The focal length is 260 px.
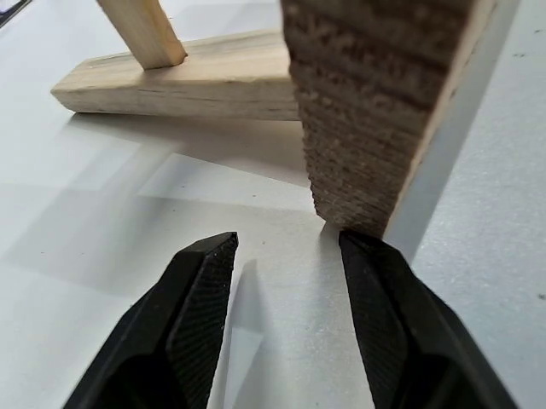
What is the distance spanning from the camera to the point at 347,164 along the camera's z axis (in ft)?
0.221

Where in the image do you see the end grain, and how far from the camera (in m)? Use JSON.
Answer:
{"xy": [375, 111], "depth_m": 0.053}

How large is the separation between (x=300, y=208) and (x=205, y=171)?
6.0 cm

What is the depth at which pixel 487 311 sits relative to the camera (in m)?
0.078

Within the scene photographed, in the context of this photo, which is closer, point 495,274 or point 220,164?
point 495,274

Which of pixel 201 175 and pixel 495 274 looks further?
pixel 201 175

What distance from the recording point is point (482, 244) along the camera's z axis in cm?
8.7

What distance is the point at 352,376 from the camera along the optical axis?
82 millimetres

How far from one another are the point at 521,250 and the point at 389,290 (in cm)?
5.8

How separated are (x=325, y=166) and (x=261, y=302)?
58mm

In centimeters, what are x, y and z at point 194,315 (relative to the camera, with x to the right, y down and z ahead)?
(-2.1, 2.3, 6.4)

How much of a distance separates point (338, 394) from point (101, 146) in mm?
198

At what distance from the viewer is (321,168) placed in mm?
74

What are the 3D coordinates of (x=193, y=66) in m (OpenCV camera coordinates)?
(-0.043, -0.077, 0.128)

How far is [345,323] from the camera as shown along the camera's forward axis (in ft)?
0.295

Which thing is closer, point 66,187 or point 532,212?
point 532,212

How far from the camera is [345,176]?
71mm

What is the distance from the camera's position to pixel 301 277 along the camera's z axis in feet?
0.332
